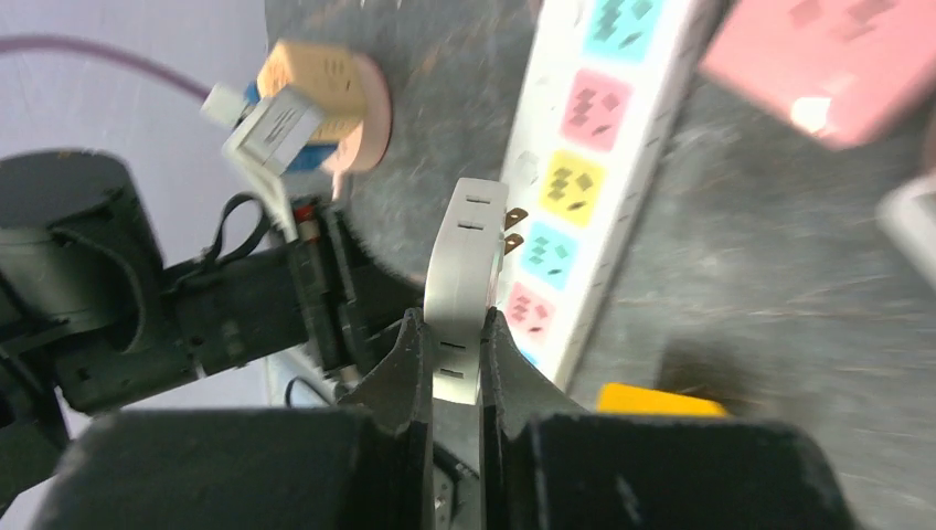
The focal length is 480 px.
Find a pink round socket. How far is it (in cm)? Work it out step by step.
Position in the image: (355, 157)
Edges: (350, 171), (379, 70)
Size in pixels = sqrt((379 - 350)^2 + (171 - 70)^2) = 105 px
Real size ≈ 8.7 cm
Distance from the camera = focal length * real size / size in pixels = 480 * 8.7 / 105 = 39.8 cm
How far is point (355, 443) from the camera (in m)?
0.033
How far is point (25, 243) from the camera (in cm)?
16.4
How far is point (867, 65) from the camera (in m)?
0.142
